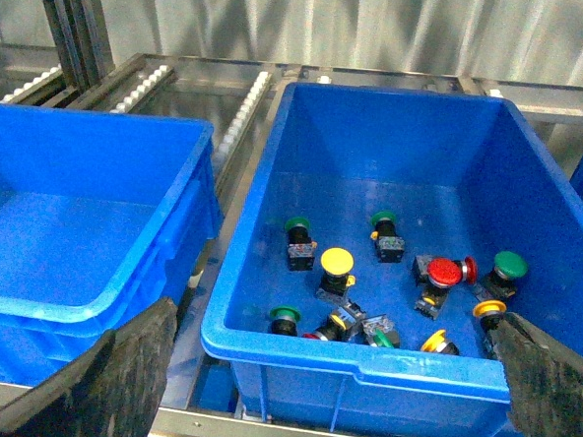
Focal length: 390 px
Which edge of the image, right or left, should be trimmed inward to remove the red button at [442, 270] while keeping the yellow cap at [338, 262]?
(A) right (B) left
A
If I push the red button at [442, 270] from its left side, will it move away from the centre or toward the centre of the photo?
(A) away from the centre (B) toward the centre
A
